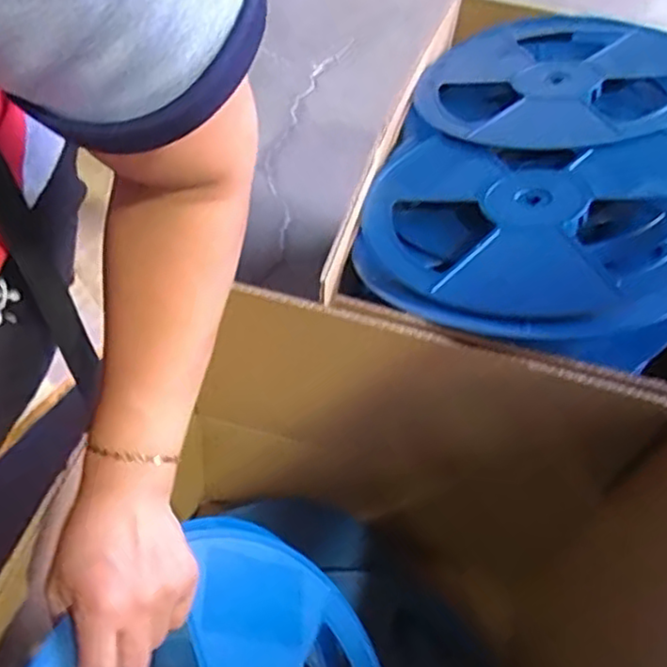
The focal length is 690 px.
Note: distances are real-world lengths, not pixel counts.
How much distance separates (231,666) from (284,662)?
0.051 m

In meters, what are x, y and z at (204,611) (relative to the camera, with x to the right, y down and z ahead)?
(-0.086, 0.184, 0.435)

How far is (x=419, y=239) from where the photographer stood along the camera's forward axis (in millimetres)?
716

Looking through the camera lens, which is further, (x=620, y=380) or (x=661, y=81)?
(x=661, y=81)

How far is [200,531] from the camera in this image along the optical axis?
0.460m

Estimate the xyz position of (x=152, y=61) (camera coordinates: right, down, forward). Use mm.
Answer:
(-57, -84, 222)

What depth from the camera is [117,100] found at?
0.758ft

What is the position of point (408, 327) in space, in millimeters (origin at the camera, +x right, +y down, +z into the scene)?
(62, -2, 591)

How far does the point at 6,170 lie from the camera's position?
388 millimetres

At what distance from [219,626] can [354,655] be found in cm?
13.4

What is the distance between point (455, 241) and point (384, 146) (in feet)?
0.545

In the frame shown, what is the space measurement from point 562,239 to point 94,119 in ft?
1.629

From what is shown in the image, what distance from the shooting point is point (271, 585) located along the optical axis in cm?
48.0

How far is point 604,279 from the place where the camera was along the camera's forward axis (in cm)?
60.0

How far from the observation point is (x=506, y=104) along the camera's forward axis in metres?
0.851

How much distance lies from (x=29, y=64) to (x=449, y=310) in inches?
17.50

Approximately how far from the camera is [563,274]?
622 mm

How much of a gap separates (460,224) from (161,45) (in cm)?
52.6

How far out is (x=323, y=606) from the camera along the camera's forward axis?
0.514 metres
